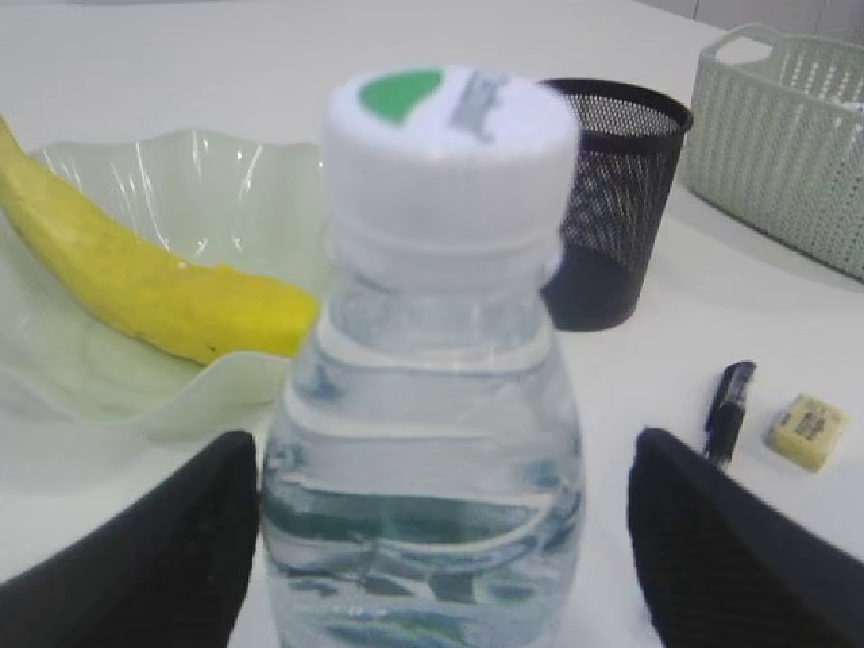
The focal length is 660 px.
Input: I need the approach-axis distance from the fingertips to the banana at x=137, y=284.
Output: 0.171 meters or so.
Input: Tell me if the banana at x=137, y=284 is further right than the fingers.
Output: No
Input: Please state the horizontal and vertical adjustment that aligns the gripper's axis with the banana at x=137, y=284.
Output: The gripper should go 0.131 meters left and 0.024 meters down.
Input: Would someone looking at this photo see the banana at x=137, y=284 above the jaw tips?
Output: Yes.
